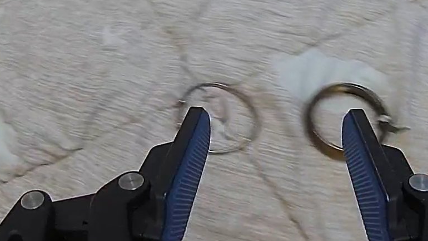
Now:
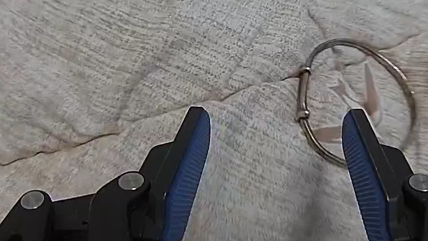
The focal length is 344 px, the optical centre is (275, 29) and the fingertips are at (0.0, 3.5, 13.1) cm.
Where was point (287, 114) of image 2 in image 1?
[171, 127]
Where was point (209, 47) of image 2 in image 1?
[127, 95]
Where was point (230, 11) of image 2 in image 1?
[138, 75]
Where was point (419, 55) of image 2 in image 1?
[256, 85]
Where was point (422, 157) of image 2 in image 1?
[260, 146]
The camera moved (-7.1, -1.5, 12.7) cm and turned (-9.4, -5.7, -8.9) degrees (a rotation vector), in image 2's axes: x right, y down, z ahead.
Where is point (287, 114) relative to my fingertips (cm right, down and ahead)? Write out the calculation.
Same point in image 1: (171, 127)
Lens distortion: too large to triangulate
Depth ≈ 15.3 cm
Right of the camera = (x - centre x) × depth / focal length = (287 - 275) × 15.3 / 344 = 0.5 cm
Down from the camera = (y - centre y) × depth / focal length = (114 - 29) × 15.3 / 344 = 3.8 cm
Offset = (right, down, depth) - fingertips = (0.5, 3.8, 15.3) - (0.0, 3.5, 13.1) = (0.5, 0.3, 2.2) cm
Between the fingers? no
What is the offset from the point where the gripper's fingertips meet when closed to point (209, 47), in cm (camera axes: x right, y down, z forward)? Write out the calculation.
Same point in image 1: (127, 95)
Lens distortion: too large to triangulate
Depth ≈ 16.1 cm
Right of the camera = (x - centre x) × depth / focal length = (209 - 275) × 16.1 / 344 = -3.1 cm
Down from the camera = (y - centre y) × depth / focal length = (47 - 29) × 16.1 / 344 = 0.8 cm
Offset = (right, down, depth) - fingertips = (-3.1, 0.8, 16.1) - (0.0, 3.5, 13.1) = (-3.1, -2.7, 3.0) cm
Between the fingers? no
